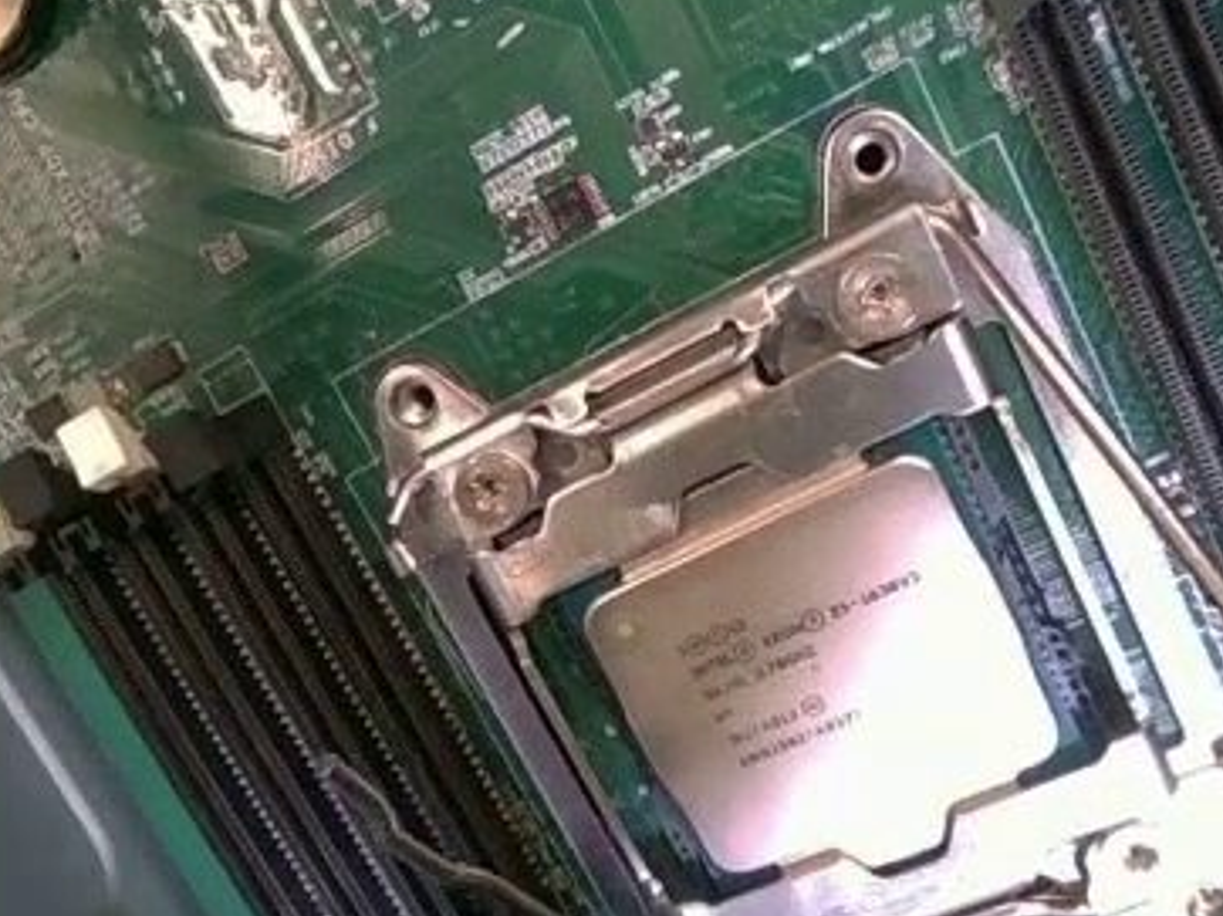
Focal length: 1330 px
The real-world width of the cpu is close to 1.7 inches.
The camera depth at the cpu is 5.8 inches.
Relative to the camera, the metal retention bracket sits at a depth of 5.9 inches.
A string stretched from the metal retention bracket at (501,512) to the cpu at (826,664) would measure 1.6 inches.
